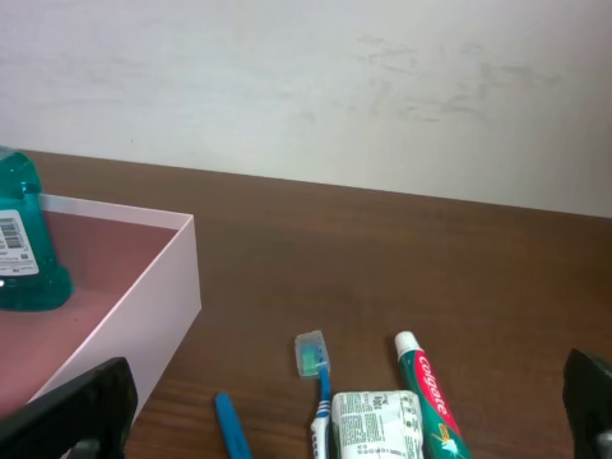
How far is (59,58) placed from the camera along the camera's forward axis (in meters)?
0.587

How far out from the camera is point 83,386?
0.080 m

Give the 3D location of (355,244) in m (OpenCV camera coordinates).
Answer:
(0.059, 0.017, 0.486)

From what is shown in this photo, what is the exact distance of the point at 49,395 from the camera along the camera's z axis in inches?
3.05

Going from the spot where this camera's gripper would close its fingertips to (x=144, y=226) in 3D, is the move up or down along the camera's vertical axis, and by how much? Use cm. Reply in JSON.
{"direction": "up", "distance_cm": 3.7}

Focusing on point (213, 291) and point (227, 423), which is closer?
point (227, 423)

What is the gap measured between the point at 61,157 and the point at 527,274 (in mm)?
678

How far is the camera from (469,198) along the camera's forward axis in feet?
1.996

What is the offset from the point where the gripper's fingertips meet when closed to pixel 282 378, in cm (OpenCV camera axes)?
(-2.3, 7.6, 21.4)

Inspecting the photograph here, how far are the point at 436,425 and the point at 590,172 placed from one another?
0.492 meters

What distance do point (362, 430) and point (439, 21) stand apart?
1.547 feet

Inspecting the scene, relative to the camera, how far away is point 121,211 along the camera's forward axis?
33.2 cm

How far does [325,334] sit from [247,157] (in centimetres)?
35.4

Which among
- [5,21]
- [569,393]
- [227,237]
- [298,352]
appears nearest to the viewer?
[569,393]

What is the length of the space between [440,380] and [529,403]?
66mm

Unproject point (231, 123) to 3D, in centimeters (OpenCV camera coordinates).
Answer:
(-10.6, -15.3, 60.2)

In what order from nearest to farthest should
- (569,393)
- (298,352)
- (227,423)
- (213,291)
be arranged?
(569,393) < (227,423) < (298,352) < (213,291)

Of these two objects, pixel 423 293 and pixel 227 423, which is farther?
pixel 423 293

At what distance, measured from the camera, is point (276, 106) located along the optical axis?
22.80 inches

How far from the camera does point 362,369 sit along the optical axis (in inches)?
12.57

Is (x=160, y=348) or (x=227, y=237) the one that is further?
(x=227, y=237)

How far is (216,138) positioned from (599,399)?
596 mm

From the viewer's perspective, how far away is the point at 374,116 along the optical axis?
1.860 ft

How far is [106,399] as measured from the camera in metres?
0.086

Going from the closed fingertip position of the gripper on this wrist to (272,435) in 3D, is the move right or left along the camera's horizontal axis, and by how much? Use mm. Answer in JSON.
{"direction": "left", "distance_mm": 27}

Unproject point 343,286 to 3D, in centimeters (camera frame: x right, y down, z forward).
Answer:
(3.8, 5.6, 41.2)

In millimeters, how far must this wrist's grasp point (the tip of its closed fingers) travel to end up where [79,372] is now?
161
